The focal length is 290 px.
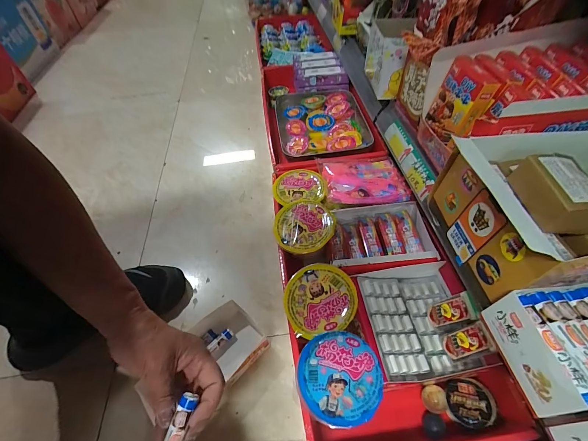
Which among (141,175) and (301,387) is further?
(141,175)

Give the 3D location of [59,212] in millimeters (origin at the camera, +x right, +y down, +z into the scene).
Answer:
(-223, -7, 275)

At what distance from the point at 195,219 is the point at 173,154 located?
28.4cm

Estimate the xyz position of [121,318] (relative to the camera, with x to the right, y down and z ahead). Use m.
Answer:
(-0.167, 0.094, 0.281)

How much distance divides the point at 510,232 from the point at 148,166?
80.4 cm

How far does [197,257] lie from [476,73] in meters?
0.529

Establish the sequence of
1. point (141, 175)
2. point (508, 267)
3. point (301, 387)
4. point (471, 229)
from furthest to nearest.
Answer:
point (141, 175) > point (301, 387) > point (471, 229) > point (508, 267)

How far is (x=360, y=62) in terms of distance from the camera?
0.686 meters

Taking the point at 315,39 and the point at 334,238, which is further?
the point at 315,39

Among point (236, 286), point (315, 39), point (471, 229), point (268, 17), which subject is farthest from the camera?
point (268, 17)

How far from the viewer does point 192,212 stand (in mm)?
643

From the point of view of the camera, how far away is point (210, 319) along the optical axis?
451mm

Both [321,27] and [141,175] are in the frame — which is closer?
[141,175]

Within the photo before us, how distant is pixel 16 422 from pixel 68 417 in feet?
0.248

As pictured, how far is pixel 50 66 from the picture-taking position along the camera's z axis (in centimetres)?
127.9

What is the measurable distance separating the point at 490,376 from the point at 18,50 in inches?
72.34

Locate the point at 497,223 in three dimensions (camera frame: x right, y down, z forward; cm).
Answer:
(17.5, 0.3, 25.0)

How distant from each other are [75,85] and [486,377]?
1.567m

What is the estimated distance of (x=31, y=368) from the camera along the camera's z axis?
442 millimetres

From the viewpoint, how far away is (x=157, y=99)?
3.322 feet

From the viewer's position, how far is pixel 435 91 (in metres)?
0.388

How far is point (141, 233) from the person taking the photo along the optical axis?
61.8 centimetres

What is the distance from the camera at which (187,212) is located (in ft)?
2.120
